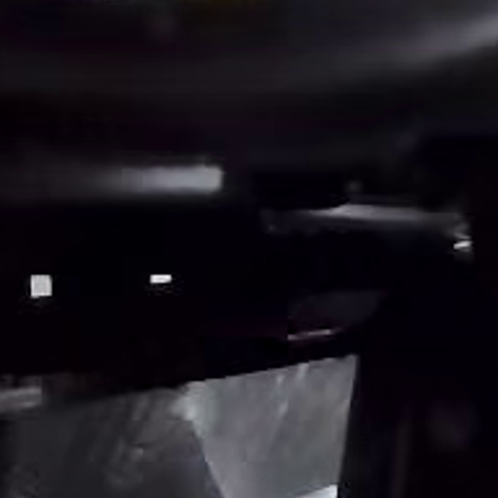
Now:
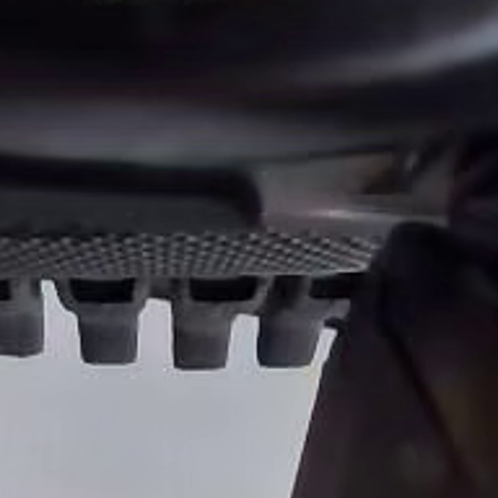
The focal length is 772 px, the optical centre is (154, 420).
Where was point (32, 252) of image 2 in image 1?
on the gripper
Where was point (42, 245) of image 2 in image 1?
on the gripper
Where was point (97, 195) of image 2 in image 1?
on the gripper
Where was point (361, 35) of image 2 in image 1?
on the gripper
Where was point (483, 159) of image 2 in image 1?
on the gripper
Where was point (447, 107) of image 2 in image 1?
on the gripper
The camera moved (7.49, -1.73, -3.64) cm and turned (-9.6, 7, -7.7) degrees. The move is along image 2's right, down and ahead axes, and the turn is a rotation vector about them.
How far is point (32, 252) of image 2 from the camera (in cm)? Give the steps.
Match in image 1: it moves with the camera, so can't triangulate
Depth by eye ≈ 8.4 cm
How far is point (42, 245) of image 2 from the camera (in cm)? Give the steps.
Match in image 1: it moves with the camera, so can't triangulate
Depth by eye ≈ 8.0 cm
